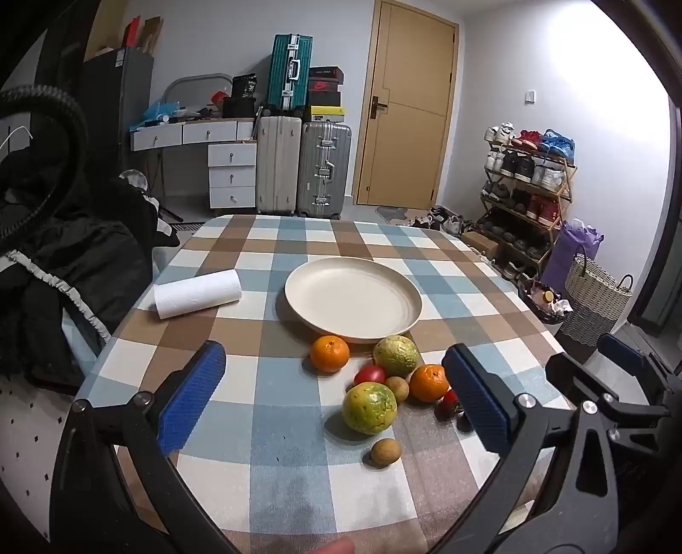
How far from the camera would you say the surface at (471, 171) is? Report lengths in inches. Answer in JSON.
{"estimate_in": 82.8}
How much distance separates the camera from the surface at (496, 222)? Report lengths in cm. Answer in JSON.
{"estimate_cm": 161.0}
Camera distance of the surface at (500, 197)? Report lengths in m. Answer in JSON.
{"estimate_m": 1.506}
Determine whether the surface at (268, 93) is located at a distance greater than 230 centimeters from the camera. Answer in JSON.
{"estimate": false}
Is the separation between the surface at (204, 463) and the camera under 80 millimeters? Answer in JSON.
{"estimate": false}
